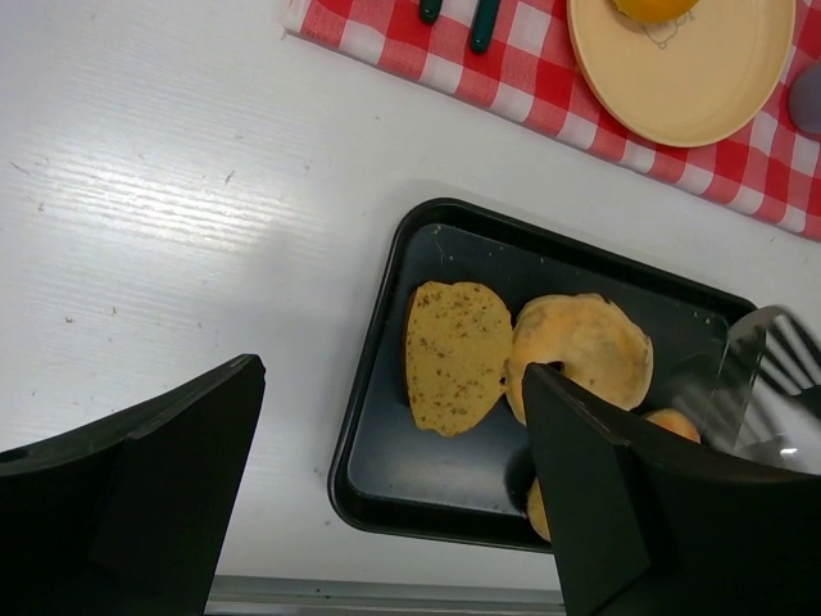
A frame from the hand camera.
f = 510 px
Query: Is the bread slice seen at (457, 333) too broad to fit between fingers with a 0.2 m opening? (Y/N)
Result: N.
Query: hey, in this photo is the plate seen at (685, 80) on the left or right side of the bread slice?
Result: Right.
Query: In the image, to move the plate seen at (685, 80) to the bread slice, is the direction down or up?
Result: Down.
